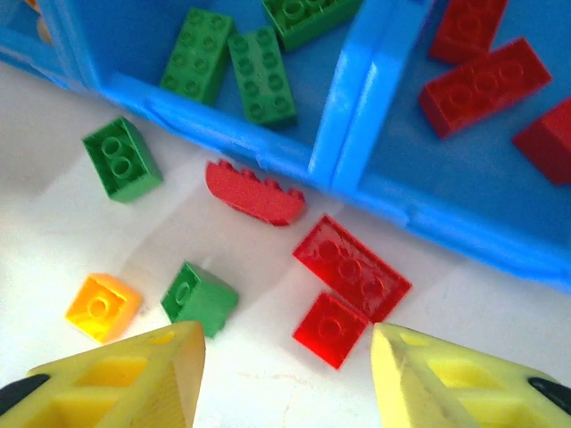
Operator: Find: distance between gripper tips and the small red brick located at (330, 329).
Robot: approx. 11.1 centimetres
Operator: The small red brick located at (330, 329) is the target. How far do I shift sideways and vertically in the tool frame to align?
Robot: right by 2.4 centimetres, down by 7.4 centimetres
